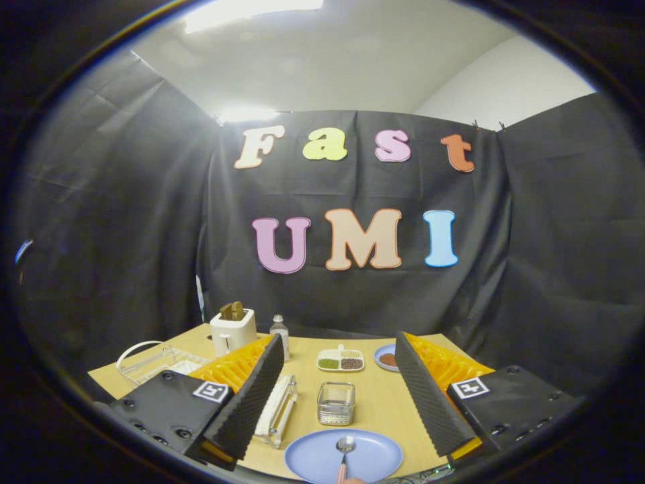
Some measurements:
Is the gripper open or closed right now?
It's open.
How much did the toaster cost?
I can't tell the toaster's price from a photo.
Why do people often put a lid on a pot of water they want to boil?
To trap heat so it boils faster.
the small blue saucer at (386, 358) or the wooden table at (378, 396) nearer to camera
wooden table
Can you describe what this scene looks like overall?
A light wooden table is set with kitchen items such as a toaster holding bread, a bottle, a divided dish and a blue plate with a spoon on it. Black fabric hangs around the table, with colourful letters on it spelling "Fast UMI". Black and orange gripper jaws reach in from both sides.
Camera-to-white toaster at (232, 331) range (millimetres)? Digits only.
601
